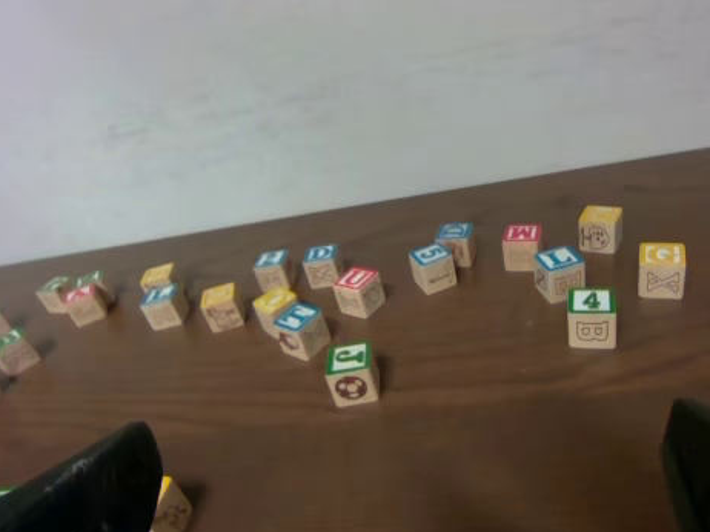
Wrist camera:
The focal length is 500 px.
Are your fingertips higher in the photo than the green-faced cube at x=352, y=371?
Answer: No.
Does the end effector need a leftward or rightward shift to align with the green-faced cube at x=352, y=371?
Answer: From what I can see, left.
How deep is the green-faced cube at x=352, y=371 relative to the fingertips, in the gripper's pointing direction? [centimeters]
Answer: 20 cm along the approach axis.
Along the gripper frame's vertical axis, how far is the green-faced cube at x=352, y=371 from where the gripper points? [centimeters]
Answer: The gripper should go 12 cm down.
